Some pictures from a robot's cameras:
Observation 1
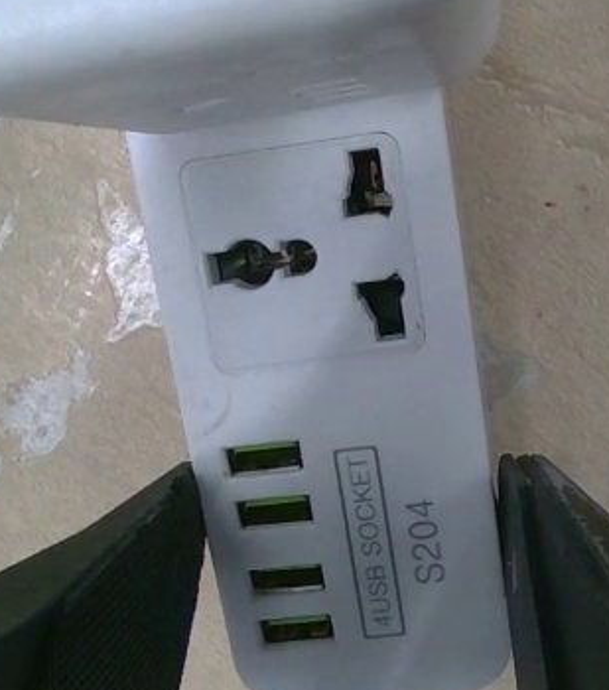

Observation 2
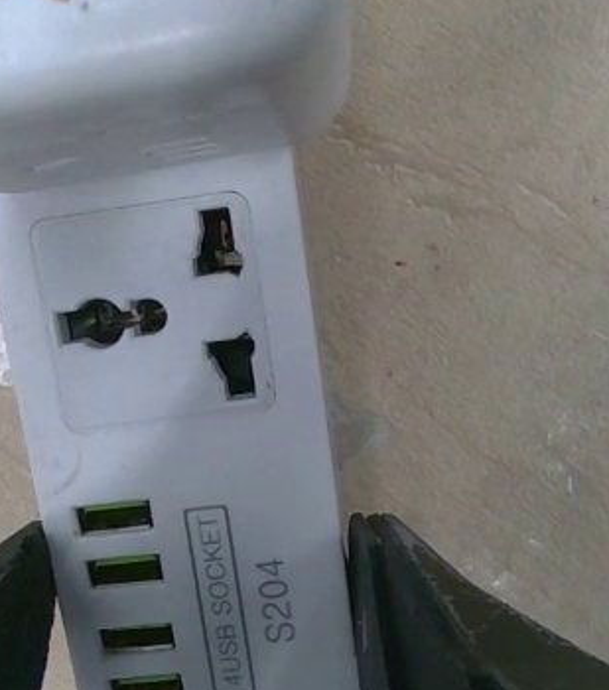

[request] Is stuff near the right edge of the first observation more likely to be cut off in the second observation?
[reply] no
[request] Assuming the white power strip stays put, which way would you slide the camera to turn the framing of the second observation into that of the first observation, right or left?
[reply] left
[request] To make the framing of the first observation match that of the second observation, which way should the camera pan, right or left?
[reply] right
